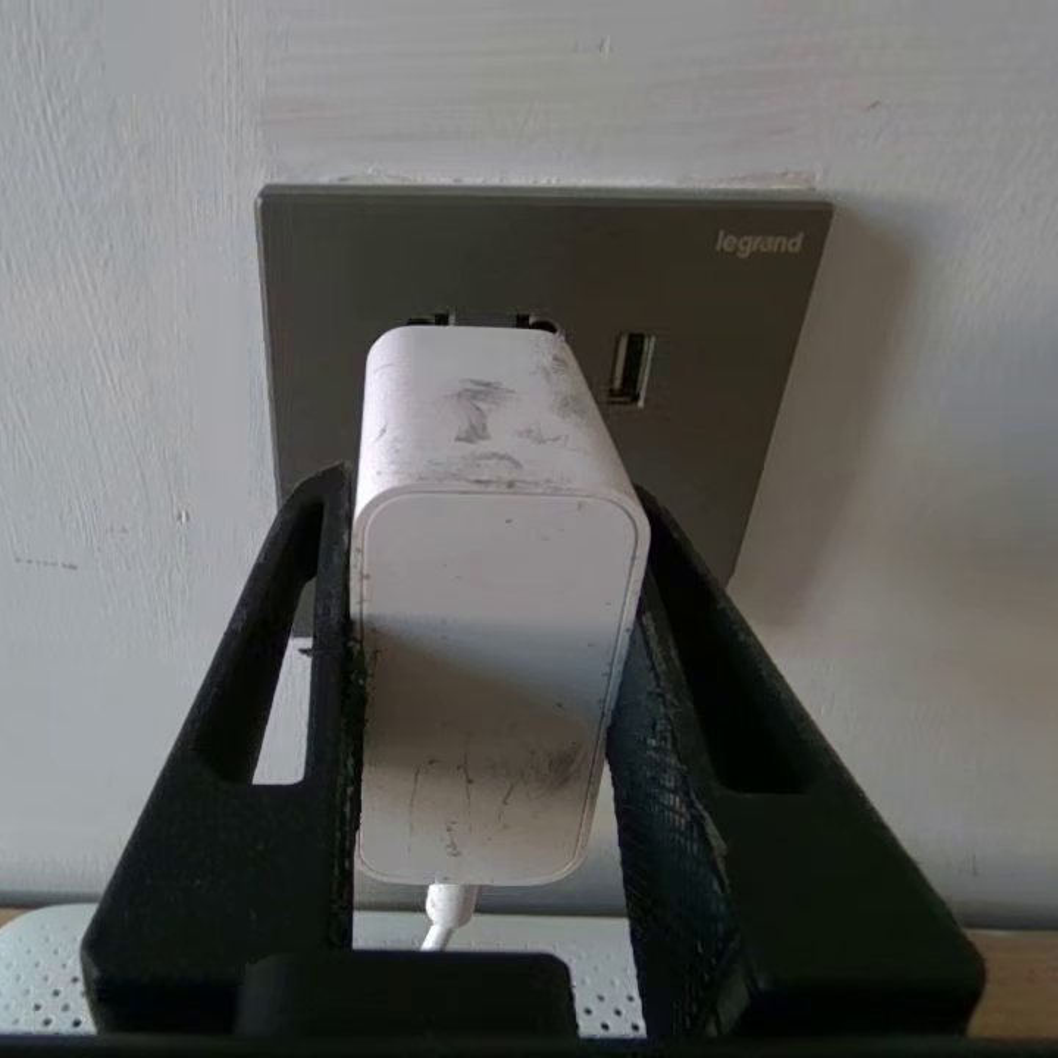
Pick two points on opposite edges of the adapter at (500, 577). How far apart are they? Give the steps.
Real span ≈ 6.9 cm
Opposite edges: (494, 885), (505, 326)
Span in the image = √((505 - 494)² + (885 - 326)²) = 559 px
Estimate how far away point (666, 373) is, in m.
0.160
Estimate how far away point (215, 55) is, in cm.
14.6
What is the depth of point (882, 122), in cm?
14.7
